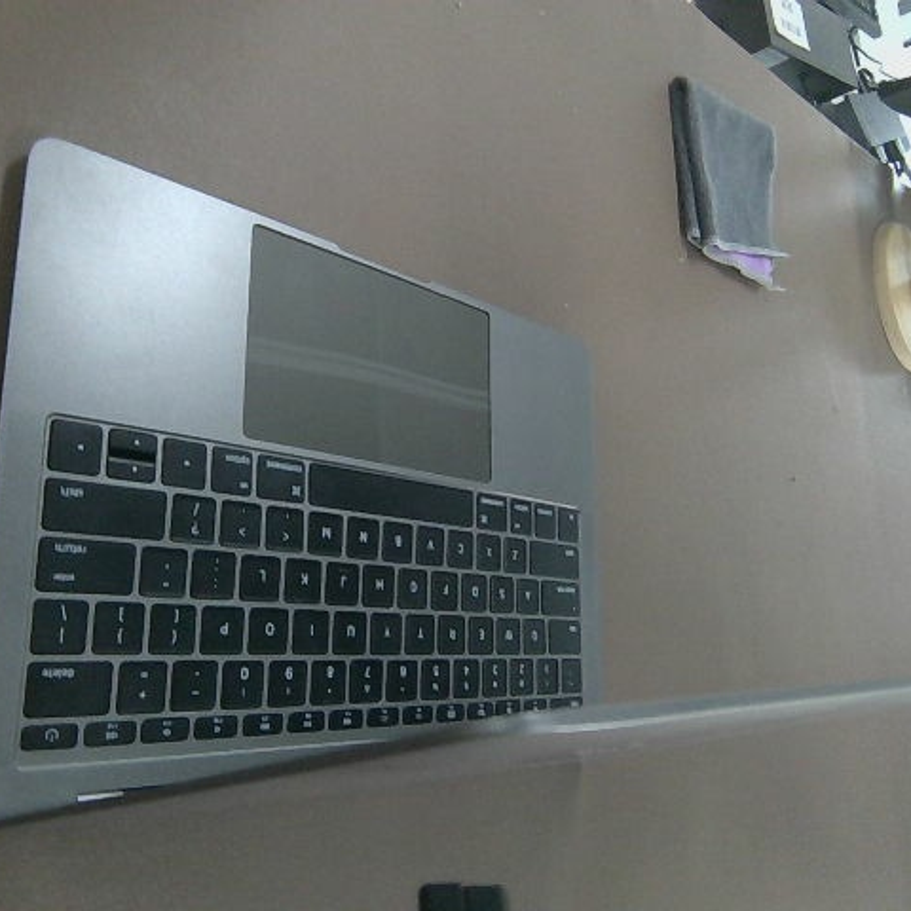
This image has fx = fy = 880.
The keyboard near [234, 593] has a width of 0.105 m.
The keyboard near [234, 593] sits 0.316 m from the camera.
